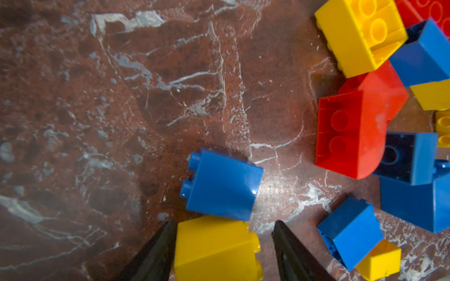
**Question:** closer one? the yellow brick at pixel (x=216, y=249) / the blue brick at pixel (x=410, y=59)
**Answer:** yellow brick

**Question:** will need to grip the blue lego at pixel (x=221, y=191), how wide is it
(in inches) Digits only.
**Answer:** 1.5

